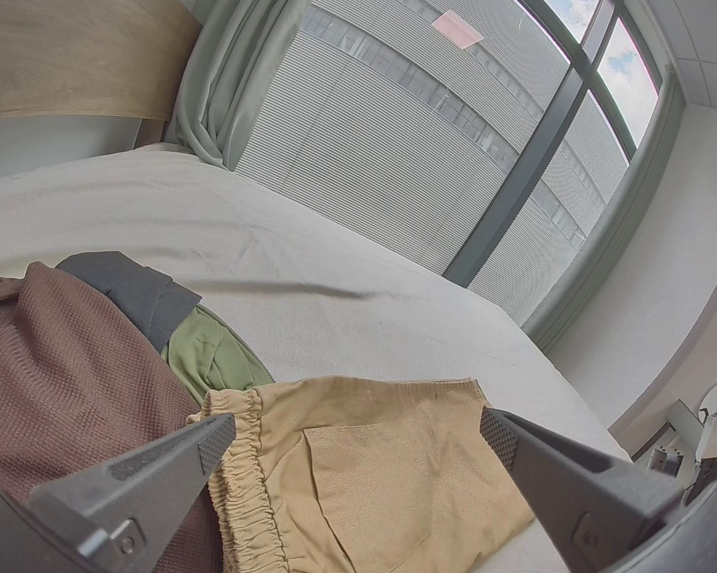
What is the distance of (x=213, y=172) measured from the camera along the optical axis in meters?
0.787

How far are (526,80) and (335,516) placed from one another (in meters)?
1.813

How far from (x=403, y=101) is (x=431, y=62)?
0.234 m

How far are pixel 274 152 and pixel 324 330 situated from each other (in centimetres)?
93.9

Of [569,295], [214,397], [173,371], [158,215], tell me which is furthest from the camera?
[569,295]

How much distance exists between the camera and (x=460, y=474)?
0.260 metres

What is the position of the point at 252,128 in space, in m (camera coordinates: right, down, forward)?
(-0.421, -0.630, 0.898)

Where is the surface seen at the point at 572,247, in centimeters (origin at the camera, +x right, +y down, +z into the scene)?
(147.3, -26.2, 148.9)

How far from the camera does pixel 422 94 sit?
3.309 ft

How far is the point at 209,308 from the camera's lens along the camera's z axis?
294 mm

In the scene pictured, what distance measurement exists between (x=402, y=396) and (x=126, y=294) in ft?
1.088

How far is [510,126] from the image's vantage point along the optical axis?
1.154 meters

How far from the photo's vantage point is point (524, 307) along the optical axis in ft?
5.398

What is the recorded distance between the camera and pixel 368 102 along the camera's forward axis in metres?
0.986

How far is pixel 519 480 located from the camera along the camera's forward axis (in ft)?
0.205

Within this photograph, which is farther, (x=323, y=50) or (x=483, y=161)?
(x=483, y=161)

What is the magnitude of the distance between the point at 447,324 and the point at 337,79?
104.6 centimetres

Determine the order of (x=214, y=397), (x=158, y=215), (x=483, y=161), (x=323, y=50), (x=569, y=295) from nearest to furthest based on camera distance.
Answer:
(x=214, y=397) → (x=158, y=215) → (x=323, y=50) → (x=483, y=161) → (x=569, y=295)

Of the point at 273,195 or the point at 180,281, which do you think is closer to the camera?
the point at 180,281

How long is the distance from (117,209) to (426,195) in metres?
1.244

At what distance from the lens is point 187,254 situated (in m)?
0.348

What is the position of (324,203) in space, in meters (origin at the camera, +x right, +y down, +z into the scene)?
(-0.156, -0.383, 1.166)

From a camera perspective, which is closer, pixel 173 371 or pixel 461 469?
pixel 173 371
